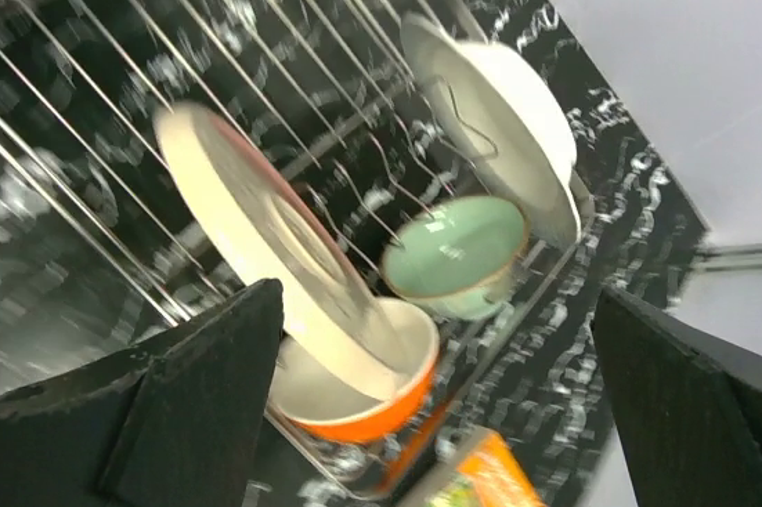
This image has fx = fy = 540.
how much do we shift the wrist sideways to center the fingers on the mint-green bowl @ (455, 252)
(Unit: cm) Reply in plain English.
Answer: The lateral move that lines the hand up with the mint-green bowl @ (455, 252) is 1.6 cm right.
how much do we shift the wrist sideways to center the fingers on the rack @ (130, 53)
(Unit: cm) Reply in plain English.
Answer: The lateral move that lines the hand up with the rack @ (130, 53) is 22.6 cm left.
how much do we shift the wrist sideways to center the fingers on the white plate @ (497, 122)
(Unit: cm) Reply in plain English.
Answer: The lateral move that lines the hand up with the white plate @ (497, 122) is 4.8 cm right.
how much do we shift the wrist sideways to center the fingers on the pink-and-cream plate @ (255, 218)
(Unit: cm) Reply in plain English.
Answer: The lateral move that lines the hand up with the pink-and-cream plate @ (255, 218) is 8.4 cm left.
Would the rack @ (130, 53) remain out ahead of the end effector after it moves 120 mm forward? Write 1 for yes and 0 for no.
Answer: 1
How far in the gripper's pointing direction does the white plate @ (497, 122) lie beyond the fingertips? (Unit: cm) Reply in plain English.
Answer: For the fingertips to be even with the white plate @ (497, 122), the arm must advance 25.4 cm.
